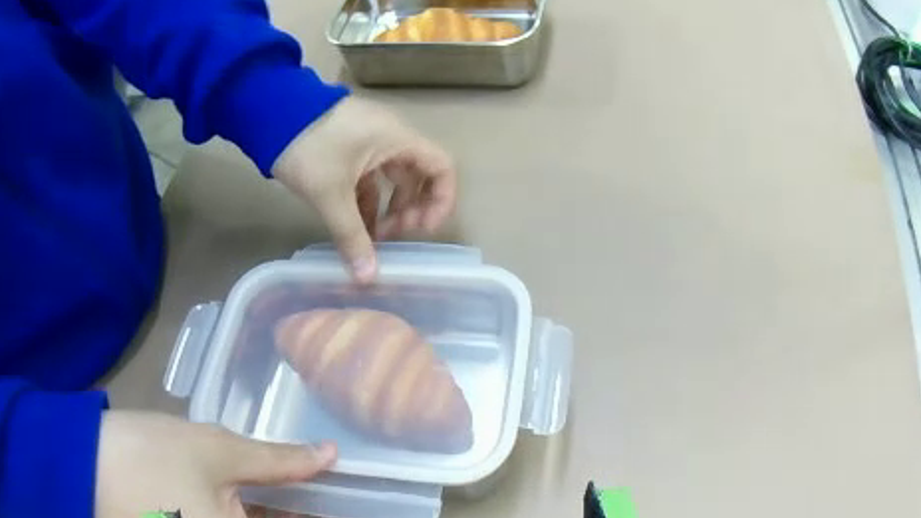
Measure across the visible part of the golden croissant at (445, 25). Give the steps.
Physical size ≈ 10.7 cm
Edge pixels: (395, 25), (517, 25)
Size in the image = 517 − 395 = 122 px
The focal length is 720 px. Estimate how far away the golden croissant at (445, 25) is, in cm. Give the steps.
Distance = focal length × physical size ÷ size in the image = 720 × 10.7 ÷ 122 = 63.1 cm
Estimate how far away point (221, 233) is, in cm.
57.1
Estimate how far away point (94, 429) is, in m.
0.328
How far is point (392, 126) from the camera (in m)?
0.424
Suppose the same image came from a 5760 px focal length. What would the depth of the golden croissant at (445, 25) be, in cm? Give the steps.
Distance = focal length × physical size ÷ size in the image = 5760 × 10.7 ÷ 122 = 505.2 cm
